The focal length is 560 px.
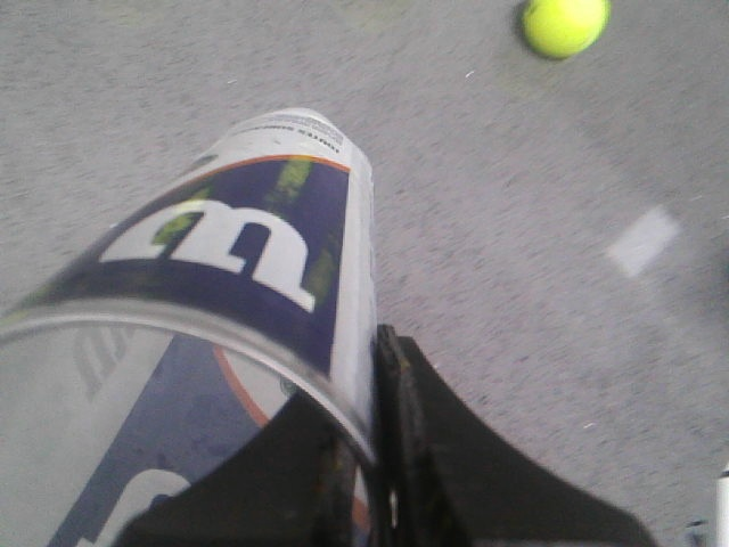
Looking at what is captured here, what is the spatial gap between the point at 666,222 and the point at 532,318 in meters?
0.152

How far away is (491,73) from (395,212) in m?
0.156

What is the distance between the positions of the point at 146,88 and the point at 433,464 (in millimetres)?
373

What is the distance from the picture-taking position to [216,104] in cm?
38.8

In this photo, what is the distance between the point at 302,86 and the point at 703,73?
0.378 metres

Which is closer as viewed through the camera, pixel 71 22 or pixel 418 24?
pixel 71 22

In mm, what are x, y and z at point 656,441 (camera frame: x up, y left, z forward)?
(-127, -195, 379)

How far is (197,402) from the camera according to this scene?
15.4 centimetres

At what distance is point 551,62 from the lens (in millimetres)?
479

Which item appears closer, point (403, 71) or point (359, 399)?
point (359, 399)

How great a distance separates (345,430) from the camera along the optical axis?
8.1cm

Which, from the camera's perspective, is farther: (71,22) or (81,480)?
(71,22)

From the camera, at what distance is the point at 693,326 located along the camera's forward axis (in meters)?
0.418

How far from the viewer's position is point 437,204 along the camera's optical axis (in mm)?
403

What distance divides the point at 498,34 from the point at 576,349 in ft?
0.871

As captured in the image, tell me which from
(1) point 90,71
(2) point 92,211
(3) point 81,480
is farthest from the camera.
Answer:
(1) point 90,71

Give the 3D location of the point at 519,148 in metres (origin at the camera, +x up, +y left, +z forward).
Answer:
(0.079, -0.120, 0.438)

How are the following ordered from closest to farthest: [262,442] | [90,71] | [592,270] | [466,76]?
[262,442]
[90,71]
[592,270]
[466,76]

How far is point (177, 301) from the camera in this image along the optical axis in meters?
0.084

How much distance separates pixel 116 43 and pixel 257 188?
324 millimetres

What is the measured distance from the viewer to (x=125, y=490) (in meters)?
0.139

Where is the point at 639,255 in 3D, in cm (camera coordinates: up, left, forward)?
(-0.4, -20.8, 43.0)

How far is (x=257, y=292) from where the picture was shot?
9.2 centimetres
